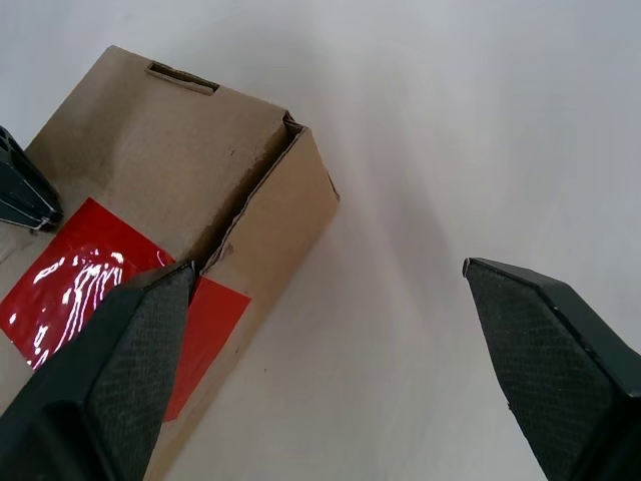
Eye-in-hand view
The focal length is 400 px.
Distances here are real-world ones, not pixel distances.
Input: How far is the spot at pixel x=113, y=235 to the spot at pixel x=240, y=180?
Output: 4.1 centimeters
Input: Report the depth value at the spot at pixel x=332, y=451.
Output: 12.3 centimeters
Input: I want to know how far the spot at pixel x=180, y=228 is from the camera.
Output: 10.7 centimeters
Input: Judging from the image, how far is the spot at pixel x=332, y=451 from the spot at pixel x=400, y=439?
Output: 2.2 centimeters
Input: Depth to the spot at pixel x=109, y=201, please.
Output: 11.8 centimeters
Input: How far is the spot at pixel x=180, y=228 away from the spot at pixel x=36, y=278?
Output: 4.9 centimeters
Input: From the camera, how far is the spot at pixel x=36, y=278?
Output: 11.6 centimeters
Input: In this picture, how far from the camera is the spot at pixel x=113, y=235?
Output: 11.3 centimeters
